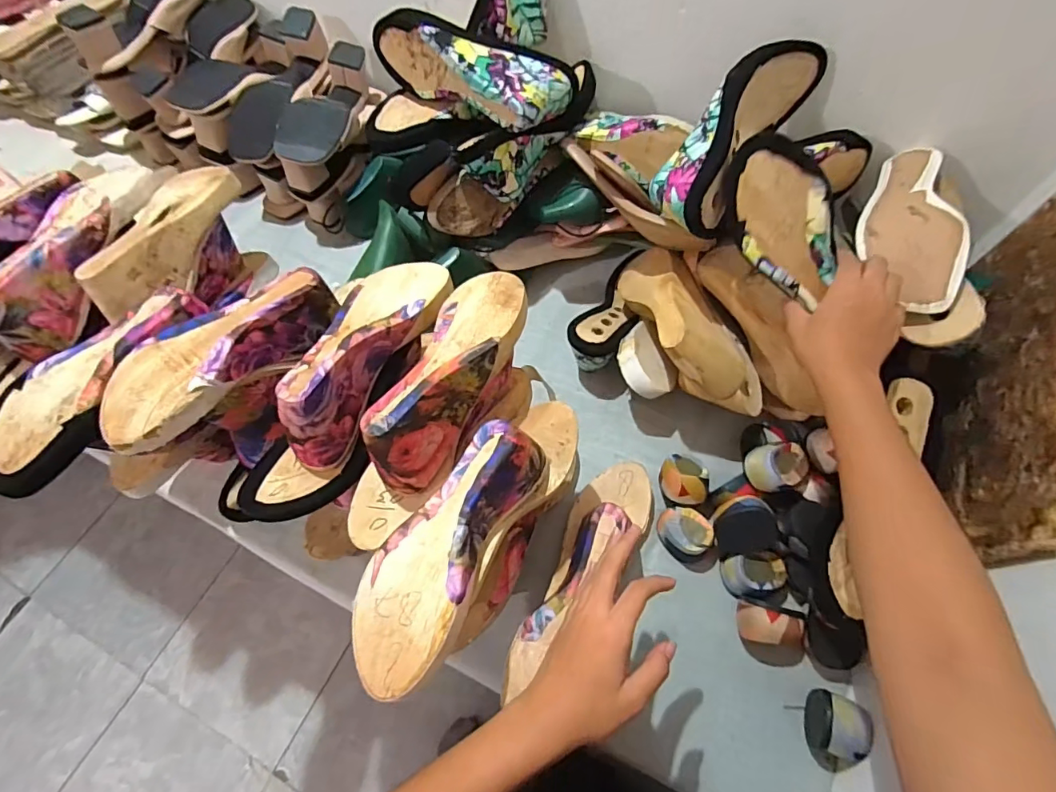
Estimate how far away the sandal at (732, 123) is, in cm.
49.9
